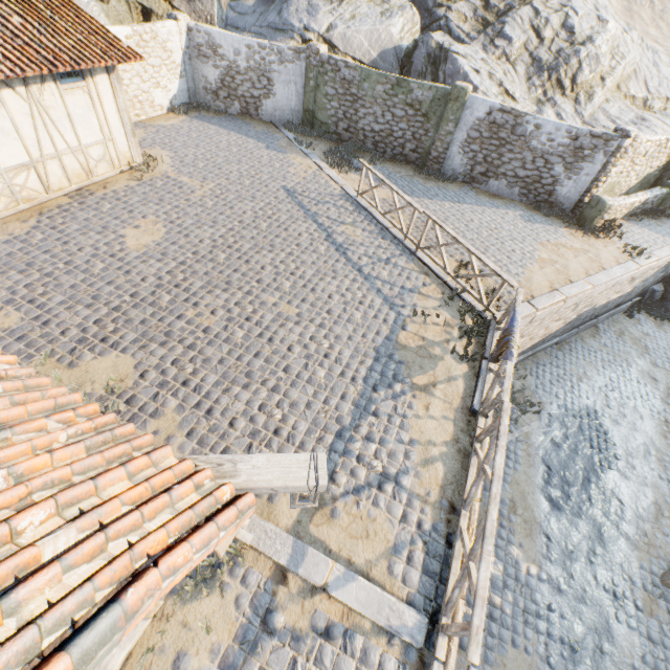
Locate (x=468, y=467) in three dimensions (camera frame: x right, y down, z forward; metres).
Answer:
(2.33, 2.31, 5.84)

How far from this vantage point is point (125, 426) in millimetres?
2590

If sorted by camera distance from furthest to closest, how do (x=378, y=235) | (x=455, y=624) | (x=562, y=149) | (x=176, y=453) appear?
(x=562, y=149) > (x=378, y=235) > (x=176, y=453) > (x=455, y=624)

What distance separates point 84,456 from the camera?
86.0 inches

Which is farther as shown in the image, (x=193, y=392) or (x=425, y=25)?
(x=425, y=25)

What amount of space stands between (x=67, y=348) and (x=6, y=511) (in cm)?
603

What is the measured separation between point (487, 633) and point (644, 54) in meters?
31.6

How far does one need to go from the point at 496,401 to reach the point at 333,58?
15115mm

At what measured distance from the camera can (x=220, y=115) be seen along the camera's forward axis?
15.9 m

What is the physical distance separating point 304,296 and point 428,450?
4551 millimetres

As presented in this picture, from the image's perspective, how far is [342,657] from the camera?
4137 mm

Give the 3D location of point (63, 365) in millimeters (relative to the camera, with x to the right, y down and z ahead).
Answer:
(-5024, 571, 6195)

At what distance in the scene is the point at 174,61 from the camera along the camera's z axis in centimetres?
1451

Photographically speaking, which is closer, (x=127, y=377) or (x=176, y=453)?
(x=176, y=453)

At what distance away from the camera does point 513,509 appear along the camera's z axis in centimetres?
891

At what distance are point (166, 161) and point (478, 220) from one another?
11621 mm

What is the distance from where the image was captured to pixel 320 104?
15.1 meters

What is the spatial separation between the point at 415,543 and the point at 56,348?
730cm

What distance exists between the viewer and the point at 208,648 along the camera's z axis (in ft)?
13.2

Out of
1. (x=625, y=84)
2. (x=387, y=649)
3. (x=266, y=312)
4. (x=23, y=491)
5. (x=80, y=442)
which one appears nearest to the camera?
(x=23, y=491)

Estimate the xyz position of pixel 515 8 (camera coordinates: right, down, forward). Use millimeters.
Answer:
(9619, -17370, 17844)

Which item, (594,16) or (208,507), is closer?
(208,507)

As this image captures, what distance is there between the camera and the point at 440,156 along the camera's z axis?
14305 mm
